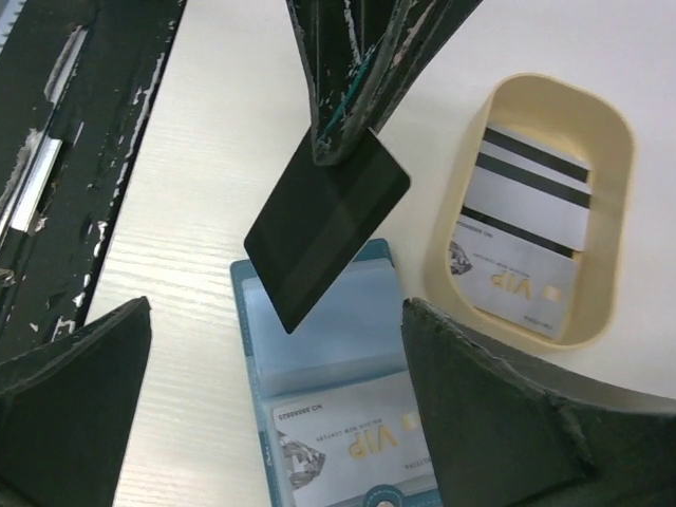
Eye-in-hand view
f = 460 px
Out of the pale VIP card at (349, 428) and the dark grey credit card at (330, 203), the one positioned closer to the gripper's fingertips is the dark grey credit card.
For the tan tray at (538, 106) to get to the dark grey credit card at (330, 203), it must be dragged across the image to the left.
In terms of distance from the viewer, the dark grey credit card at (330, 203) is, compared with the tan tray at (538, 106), closer.
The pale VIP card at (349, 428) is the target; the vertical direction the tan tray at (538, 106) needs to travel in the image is down.
